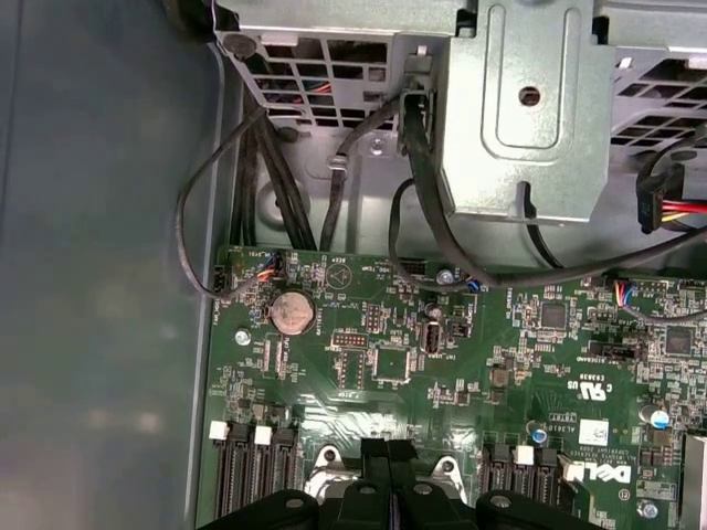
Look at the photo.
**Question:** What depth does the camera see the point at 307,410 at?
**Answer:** The point at 307,410 sits about 0.209 m away.

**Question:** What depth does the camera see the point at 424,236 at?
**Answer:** The point at 424,236 sits about 0.221 m away.

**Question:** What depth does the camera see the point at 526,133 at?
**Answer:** The point at 526,133 sits about 0.126 m away.

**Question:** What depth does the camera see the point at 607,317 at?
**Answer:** The point at 607,317 sits about 0.204 m away.

